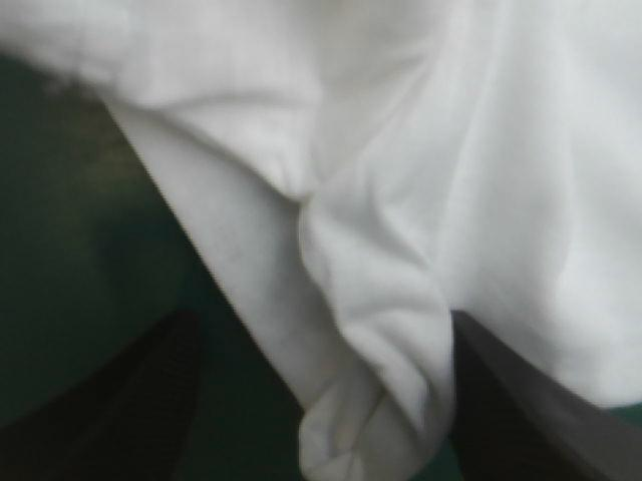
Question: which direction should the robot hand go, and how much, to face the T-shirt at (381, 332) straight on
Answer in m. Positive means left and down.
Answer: -0.012, -0.013

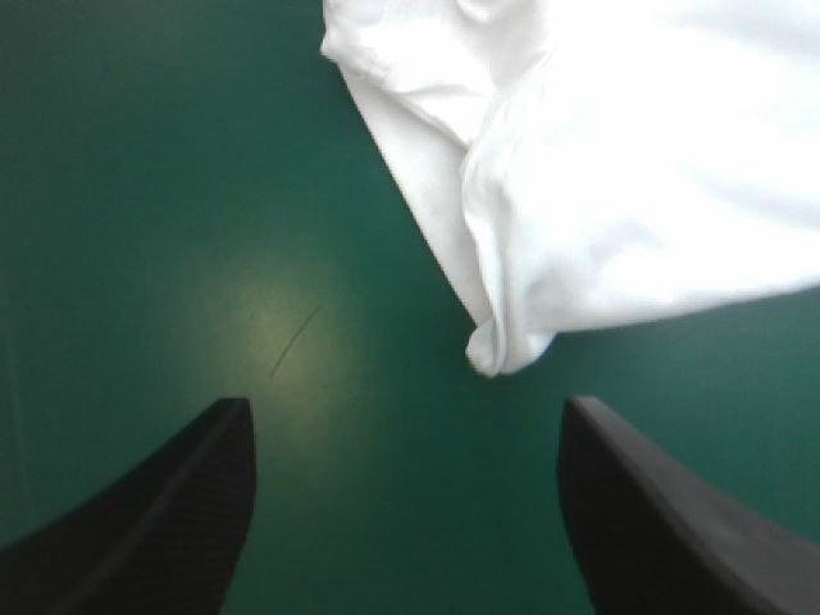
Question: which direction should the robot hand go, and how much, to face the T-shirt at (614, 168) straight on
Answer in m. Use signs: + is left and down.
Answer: -0.061, -0.035

